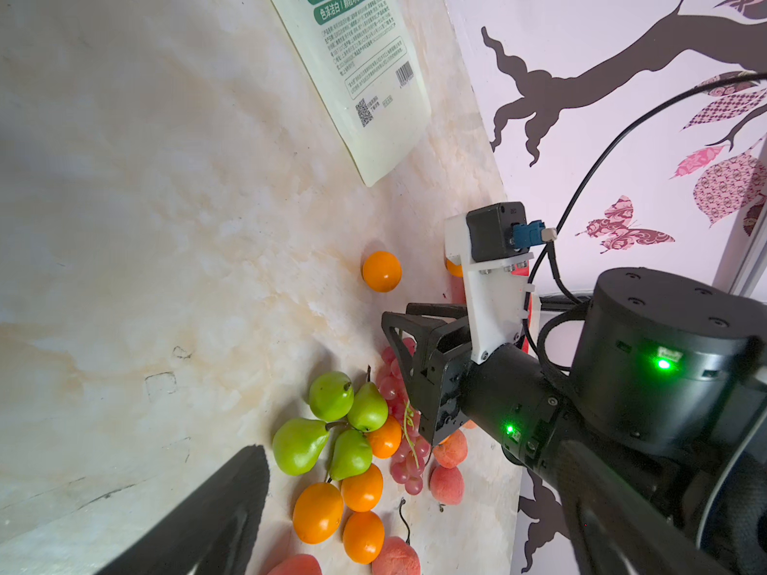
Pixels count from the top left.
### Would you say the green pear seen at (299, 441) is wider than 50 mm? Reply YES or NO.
NO

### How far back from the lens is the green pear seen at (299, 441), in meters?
0.197

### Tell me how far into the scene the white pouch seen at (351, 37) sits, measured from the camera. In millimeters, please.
249

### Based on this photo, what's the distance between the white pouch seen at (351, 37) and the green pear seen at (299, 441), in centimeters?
27.0

